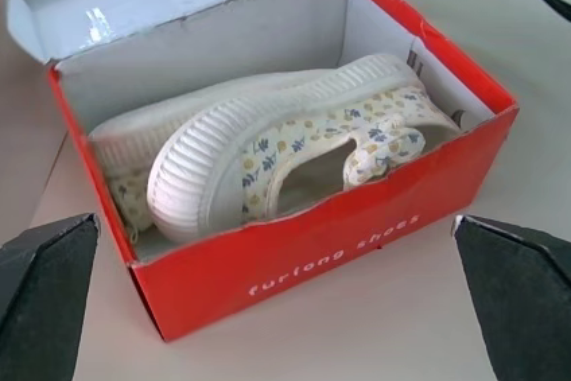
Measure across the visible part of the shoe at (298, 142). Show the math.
True span ≈ 14.6 cm
Edges: (149, 190), (430, 100)
Apparent span = √((430 - 149)² + (190 - 100)²) = 295 px
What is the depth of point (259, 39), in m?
0.33
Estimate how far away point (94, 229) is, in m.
0.10
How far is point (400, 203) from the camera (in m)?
0.26
